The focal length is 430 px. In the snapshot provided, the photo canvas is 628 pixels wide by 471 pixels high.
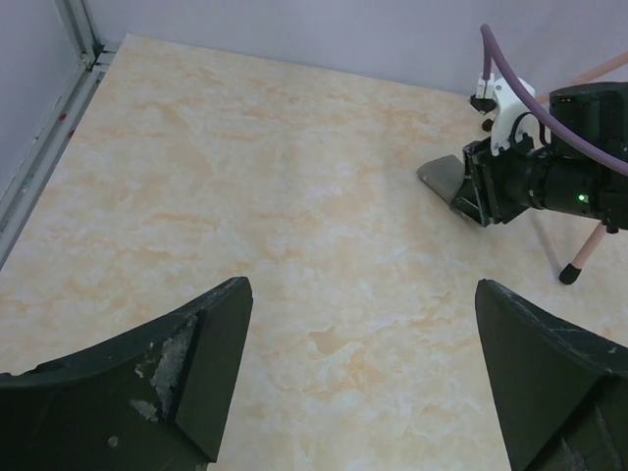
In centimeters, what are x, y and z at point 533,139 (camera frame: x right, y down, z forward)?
(24.5, -10.7, 45.0)

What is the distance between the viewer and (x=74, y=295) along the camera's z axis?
1.440 ft

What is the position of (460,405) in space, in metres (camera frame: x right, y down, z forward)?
(0.150, 0.174, 0.419)

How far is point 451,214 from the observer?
55.7 cm

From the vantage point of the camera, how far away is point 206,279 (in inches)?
18.31

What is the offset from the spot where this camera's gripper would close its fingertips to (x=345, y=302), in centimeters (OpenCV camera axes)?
(2.0, 5.5, 32.0)

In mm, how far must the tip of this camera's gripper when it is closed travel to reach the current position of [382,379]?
309

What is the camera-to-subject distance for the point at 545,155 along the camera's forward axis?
0.40 m

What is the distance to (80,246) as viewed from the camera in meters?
0.47

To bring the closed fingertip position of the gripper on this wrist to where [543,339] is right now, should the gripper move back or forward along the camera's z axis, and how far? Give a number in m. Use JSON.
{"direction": "back", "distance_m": 0.061}

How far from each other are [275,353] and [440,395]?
173 mm

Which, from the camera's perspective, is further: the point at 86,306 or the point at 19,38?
the point at 19,38

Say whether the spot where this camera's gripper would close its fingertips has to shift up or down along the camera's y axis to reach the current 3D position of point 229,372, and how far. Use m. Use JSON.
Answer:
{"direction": "down", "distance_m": 0.021}

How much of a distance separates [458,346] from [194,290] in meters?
0.29

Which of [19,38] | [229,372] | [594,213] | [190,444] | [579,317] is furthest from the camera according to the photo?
[19,38]

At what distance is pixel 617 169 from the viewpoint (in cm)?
31.6

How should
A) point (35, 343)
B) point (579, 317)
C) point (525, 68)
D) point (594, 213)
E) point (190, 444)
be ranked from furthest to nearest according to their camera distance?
point (525, 68) > point (579, 317) > point (35, 343) > point (594, 213) > point (190, 444)

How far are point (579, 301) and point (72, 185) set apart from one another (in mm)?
626

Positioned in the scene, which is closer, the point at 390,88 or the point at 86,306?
the point at 86,306

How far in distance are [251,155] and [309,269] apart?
0.18m

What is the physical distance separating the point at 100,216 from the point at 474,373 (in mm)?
442

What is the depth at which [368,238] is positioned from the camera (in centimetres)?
51.9

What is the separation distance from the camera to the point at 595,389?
0.07m

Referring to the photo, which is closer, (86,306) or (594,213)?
(594,213)

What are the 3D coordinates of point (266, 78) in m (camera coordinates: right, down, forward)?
(-0.072, -0.242, 0.661)

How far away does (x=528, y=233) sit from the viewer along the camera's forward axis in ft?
1.83

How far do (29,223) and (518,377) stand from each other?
51.5 centimetres
